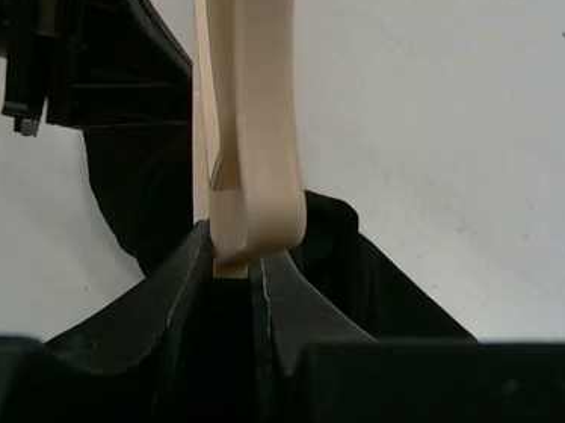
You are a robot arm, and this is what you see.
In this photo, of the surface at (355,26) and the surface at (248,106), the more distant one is the surface at (355,26).
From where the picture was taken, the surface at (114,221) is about 422 mm away.
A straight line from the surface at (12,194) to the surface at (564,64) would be 449 mm long.
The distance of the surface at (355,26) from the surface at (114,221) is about 252 mm.
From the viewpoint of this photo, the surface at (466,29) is 489 mm away.
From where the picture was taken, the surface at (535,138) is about 462 mm away.
